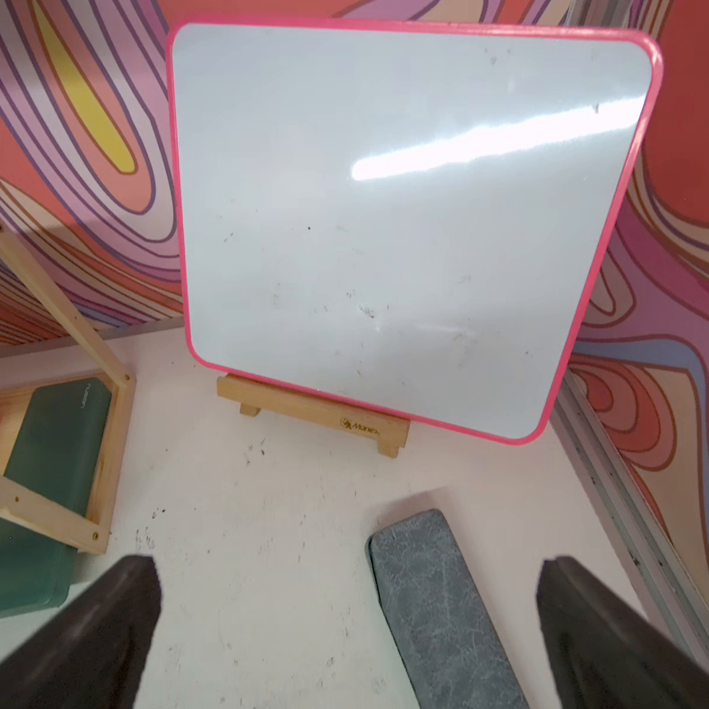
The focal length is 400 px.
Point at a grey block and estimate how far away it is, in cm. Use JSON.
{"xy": [450, 648], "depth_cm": 28.4}
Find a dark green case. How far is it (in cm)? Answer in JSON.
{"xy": [20, 574], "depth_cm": 31.2}
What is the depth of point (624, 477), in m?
0.404
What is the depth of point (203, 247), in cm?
36.4
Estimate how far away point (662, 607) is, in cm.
32.6
